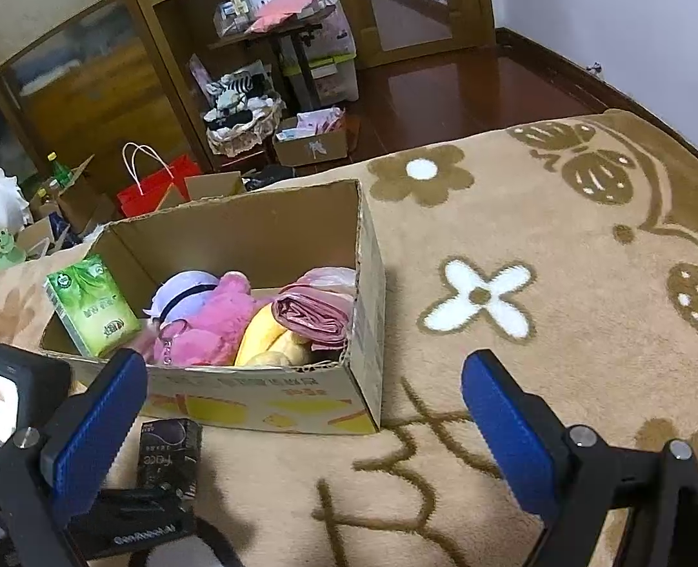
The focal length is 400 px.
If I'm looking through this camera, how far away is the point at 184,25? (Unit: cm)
114.8 cm
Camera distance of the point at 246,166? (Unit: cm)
125.5 cm
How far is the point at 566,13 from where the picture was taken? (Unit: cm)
117.4 cm
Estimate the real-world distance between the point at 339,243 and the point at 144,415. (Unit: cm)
22.5 cm
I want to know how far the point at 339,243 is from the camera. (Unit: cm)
31.6 cm
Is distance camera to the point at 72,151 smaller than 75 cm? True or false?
False
